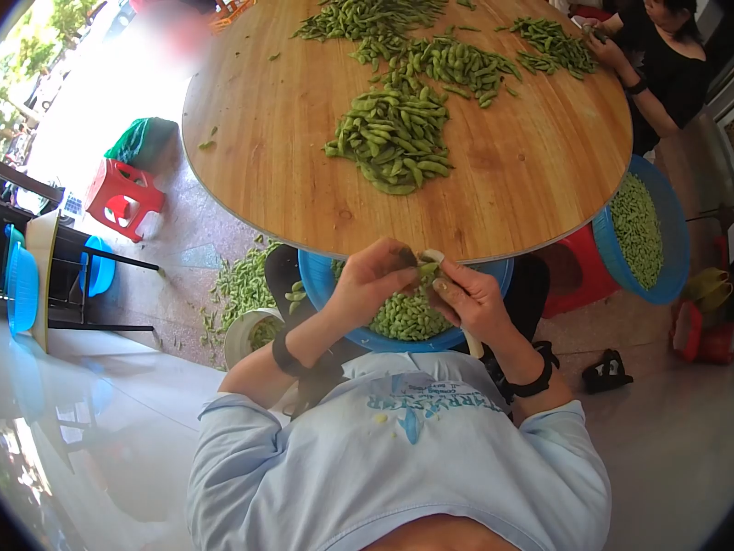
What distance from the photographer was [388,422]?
0.826 ft

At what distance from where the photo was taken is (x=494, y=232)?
36.9cm

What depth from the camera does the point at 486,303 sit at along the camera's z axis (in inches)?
11.44

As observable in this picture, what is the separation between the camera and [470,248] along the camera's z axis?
37.1cm

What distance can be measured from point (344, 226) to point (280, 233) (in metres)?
0.10

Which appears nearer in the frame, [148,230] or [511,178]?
[511,178]

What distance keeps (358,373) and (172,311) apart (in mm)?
1309

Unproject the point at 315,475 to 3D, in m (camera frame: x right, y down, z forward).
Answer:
(-0.042, 0.162, 0.184)

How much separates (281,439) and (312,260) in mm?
348

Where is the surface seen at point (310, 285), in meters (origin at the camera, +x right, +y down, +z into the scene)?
(-0.107, 0.019, 0.529)

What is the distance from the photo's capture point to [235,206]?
0.42 meters

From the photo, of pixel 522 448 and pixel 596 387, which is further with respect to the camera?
pixel 596 387

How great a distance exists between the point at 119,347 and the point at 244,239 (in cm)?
117.8

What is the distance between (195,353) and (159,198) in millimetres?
948

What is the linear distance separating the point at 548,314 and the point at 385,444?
0.94 m

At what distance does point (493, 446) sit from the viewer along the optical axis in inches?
8.23

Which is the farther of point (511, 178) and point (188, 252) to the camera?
point (188, 252)

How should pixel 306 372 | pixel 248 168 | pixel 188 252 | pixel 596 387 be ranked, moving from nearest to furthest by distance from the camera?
pixel 248 168, pixel 306 372, pixel 596 387, pixel 188 252

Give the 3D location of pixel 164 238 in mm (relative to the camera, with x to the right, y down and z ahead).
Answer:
(-1183, -206, 1323)

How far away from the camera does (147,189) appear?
4.069 ft

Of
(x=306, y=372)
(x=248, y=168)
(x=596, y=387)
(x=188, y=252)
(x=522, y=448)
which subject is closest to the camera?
(x=522, y=448)

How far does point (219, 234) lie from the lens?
4.108 ft

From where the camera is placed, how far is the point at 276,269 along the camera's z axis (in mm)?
603
